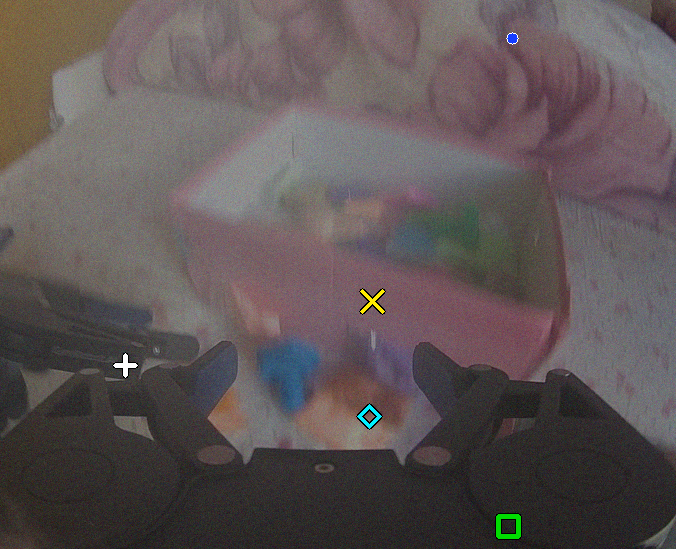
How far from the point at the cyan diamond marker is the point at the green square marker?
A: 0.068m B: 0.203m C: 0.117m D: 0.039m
B
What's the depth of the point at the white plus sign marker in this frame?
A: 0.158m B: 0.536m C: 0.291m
A
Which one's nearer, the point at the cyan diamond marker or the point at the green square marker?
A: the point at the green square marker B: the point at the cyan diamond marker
A
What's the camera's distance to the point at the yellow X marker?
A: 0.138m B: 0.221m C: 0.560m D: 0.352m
B
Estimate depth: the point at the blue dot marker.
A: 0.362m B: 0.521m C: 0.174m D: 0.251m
A
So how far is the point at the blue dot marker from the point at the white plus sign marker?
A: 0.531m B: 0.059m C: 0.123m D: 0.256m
A
